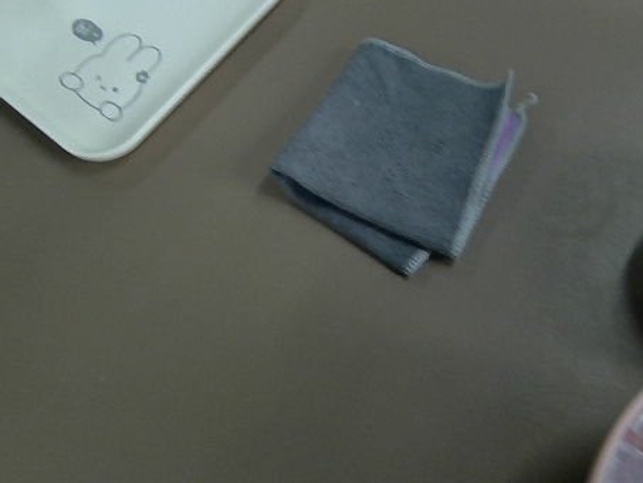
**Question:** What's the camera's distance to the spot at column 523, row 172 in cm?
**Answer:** 41.4

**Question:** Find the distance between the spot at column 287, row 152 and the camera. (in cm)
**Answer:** 40.9

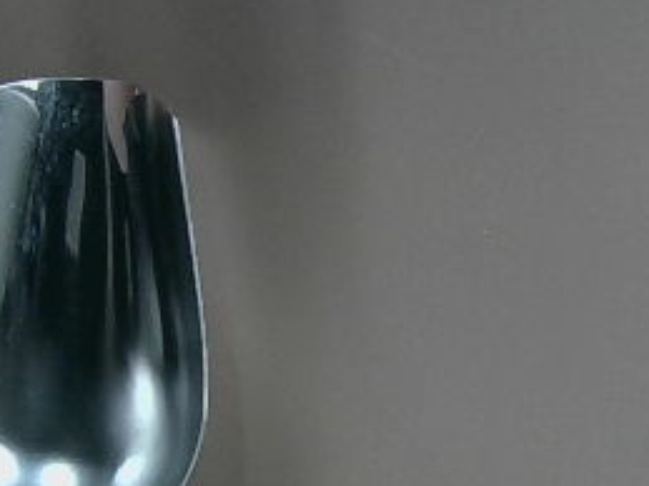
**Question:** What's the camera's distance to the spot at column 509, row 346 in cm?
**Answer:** 35.2

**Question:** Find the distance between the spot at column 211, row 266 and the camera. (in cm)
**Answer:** 36.7

